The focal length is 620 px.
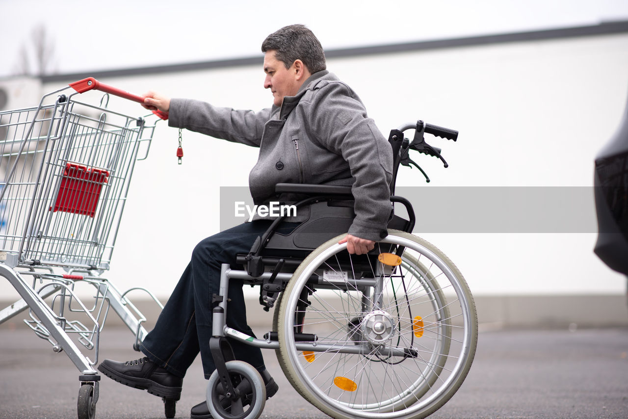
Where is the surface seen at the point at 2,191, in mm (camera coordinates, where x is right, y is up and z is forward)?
(-1409, 83, 2803)

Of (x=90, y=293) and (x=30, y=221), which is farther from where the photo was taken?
(x=90, y=293)

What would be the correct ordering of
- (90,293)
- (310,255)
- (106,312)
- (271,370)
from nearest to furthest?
1. (310,255)
2. (106,312)
3. (271,370)
4. (90,293)

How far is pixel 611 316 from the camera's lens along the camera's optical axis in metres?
9.68

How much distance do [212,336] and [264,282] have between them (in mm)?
286

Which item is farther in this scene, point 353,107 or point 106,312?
point 106,312

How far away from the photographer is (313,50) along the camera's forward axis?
268cm

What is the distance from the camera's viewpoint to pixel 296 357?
7.48ft

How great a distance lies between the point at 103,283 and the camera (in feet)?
10.2

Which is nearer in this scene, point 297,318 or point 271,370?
point 297,318

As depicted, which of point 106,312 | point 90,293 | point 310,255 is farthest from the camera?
point 90,293

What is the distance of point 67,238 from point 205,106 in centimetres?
90

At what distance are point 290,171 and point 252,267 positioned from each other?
41 centimetres

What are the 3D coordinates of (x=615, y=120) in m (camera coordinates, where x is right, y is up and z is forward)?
(4.76, 1.40, 9.77)

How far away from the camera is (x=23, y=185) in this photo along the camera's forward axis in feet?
9.37

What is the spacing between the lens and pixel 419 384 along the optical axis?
99.2 inches

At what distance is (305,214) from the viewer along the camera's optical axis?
8.11 feet

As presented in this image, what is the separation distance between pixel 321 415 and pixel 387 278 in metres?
1.16

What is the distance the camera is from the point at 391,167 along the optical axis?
93.2 inches

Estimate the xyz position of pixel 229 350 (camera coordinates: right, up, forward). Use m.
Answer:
(-0.33, -0.54, 2.40)

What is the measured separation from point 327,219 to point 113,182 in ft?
4.05

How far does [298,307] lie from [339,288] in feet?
0.68

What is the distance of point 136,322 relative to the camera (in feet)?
10.2
